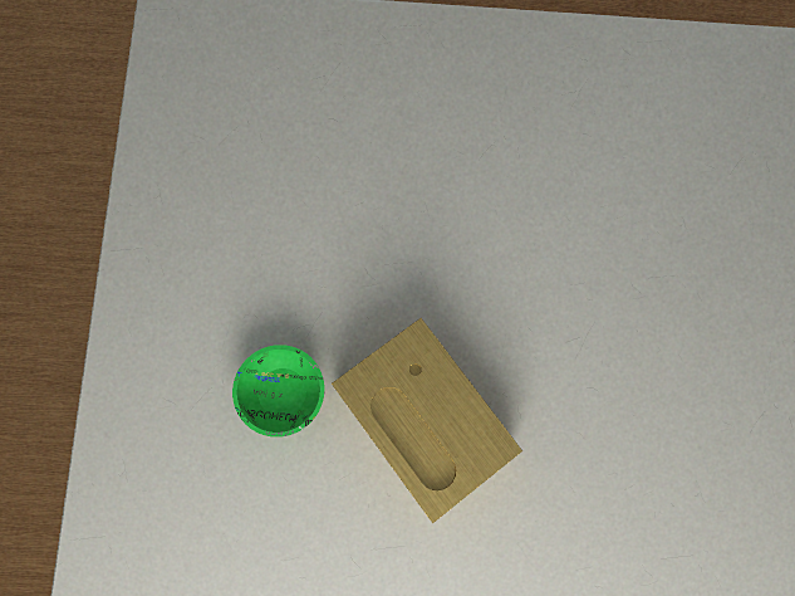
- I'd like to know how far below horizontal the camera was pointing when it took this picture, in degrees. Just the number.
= 77
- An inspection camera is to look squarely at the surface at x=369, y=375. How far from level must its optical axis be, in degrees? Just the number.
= 90
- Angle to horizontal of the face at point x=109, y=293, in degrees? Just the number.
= 0
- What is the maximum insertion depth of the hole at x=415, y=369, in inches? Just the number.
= 0.2
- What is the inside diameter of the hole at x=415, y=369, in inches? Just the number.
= 0.5
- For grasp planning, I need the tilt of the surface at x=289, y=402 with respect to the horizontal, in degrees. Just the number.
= 0
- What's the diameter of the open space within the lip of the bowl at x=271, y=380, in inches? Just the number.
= 3.1
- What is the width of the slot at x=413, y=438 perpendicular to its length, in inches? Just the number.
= 1.4
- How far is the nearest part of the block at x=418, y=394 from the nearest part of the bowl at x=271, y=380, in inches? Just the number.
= 0.3
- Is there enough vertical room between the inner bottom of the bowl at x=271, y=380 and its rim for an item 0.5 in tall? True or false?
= true
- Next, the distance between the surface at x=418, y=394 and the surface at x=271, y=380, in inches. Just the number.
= 5.9
